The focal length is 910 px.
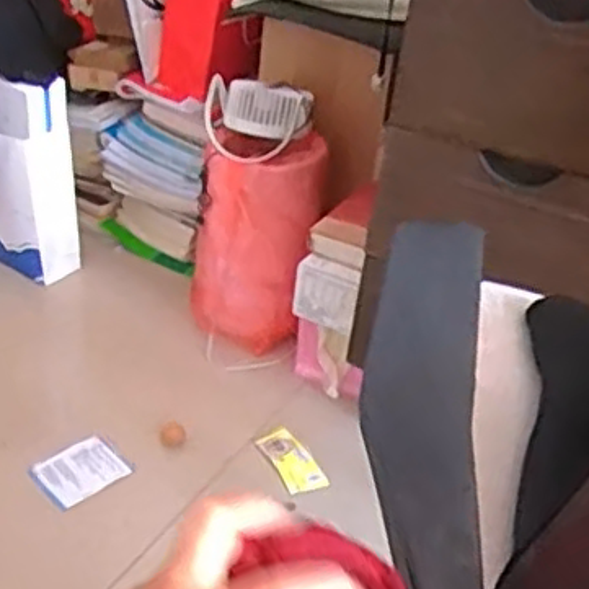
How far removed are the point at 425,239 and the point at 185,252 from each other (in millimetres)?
980

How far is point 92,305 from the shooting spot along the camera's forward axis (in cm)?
142.9

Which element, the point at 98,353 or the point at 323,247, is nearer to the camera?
the point at 323,247

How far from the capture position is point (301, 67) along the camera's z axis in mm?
1331

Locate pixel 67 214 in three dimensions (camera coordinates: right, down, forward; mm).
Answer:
(-358, -126, 1396)

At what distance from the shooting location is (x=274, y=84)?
1.32 metres

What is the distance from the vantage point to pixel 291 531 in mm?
394

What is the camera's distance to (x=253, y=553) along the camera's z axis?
0.38 meters

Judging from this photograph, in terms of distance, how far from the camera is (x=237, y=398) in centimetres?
132.1

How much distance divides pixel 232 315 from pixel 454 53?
555 mm

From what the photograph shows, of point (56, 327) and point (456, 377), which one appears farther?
point (56, 327)

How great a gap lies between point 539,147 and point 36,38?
760 mm

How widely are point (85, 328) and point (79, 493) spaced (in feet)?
1.15

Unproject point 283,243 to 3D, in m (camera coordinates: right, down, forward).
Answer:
(-0.019, -0.072, 1.304)

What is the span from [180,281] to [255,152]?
0.28 meters

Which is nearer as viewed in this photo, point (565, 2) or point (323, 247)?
point (565, 2)

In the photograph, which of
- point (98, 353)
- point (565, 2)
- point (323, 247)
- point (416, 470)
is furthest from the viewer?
point (98, 353)

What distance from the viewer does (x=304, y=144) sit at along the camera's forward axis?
1.27 meters

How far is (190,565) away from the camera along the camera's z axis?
14.74 inches

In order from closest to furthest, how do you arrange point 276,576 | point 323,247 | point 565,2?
point 276,576 → point 565,2 → point 323,247

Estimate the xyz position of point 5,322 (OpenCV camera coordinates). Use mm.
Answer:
(-463, 44, 1406)

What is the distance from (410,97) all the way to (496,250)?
191 millimetres

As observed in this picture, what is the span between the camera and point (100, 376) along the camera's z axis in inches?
53.72
